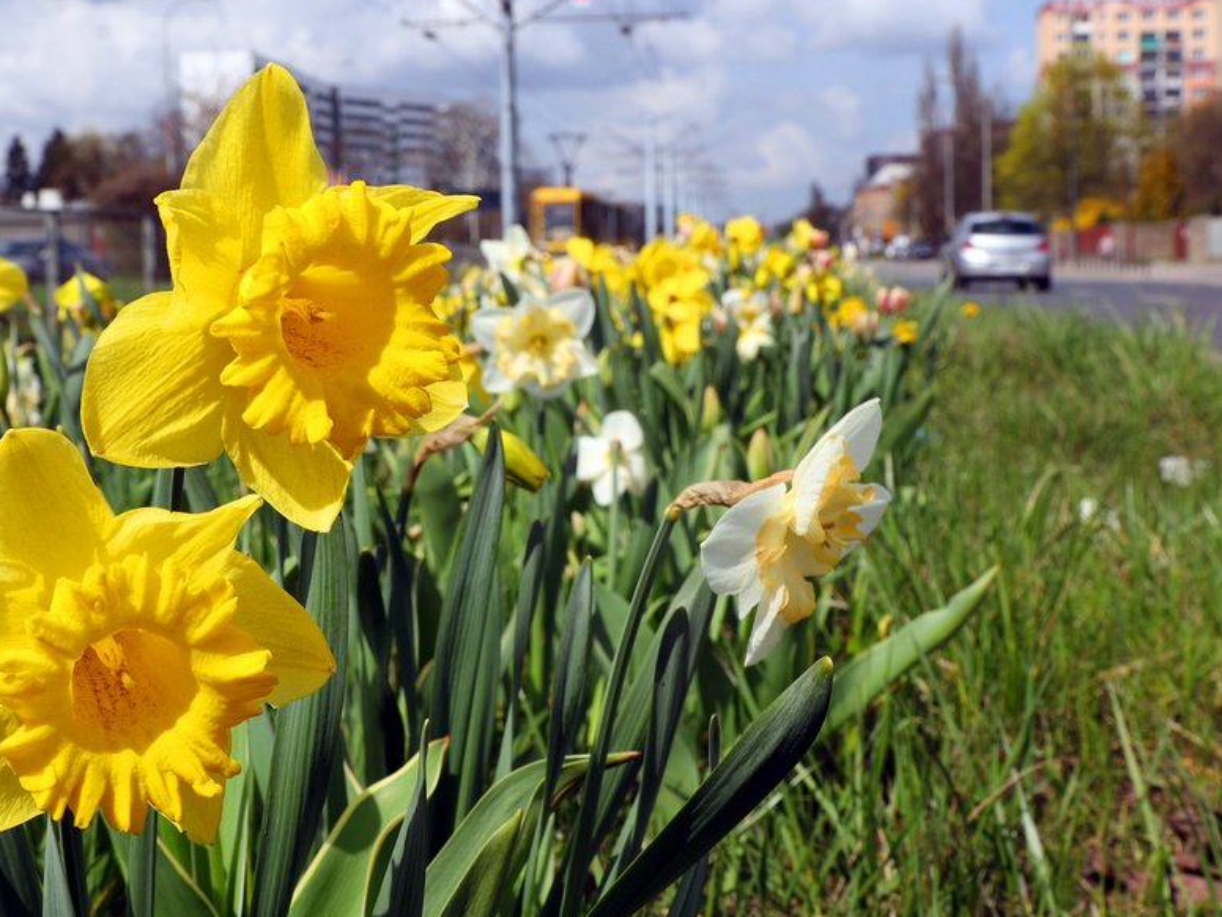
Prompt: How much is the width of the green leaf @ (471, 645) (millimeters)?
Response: 18 millimeters

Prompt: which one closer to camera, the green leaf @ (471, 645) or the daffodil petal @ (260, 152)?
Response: the daffodil petal

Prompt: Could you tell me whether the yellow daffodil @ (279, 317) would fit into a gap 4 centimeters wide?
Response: no

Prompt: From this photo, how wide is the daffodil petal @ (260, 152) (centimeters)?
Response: 3 centimeters

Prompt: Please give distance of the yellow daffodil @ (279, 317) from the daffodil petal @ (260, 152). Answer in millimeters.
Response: 46 millimeters

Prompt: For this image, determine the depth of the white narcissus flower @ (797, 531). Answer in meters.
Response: 0.51 meters

